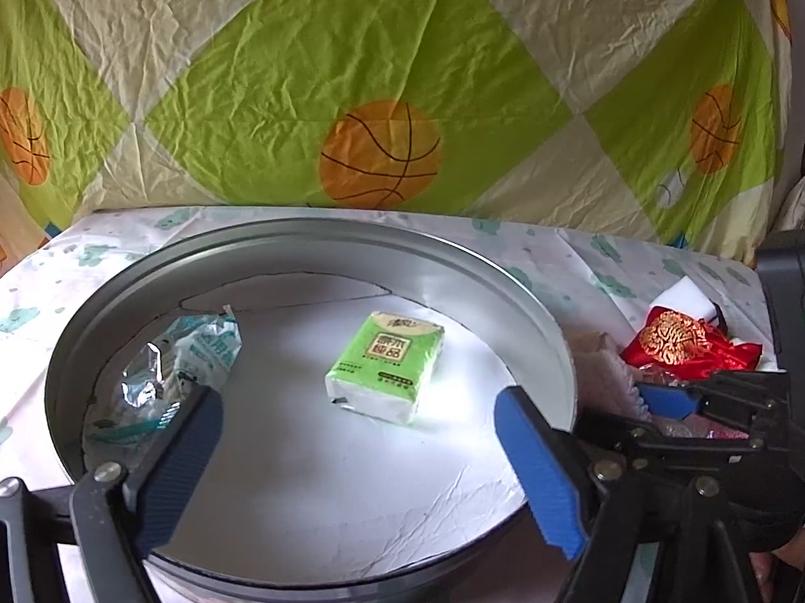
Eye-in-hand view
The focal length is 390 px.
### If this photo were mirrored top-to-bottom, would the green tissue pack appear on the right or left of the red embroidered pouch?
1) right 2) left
2

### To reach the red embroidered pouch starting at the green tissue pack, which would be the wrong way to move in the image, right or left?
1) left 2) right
1

